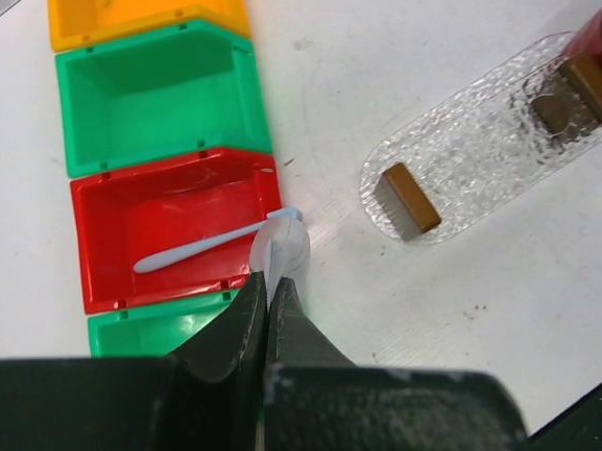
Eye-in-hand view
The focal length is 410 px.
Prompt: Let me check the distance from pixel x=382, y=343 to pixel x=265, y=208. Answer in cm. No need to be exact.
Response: About 17 centimetres.

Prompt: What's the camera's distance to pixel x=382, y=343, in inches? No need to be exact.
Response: About 15 inches.

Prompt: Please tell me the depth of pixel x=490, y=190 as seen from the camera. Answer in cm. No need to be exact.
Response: About 40 centimetres.

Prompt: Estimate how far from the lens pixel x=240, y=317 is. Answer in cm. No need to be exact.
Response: About 10 centimetres.

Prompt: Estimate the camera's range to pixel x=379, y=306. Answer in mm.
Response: About 398 millimetres.

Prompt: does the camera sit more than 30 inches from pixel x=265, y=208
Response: No.

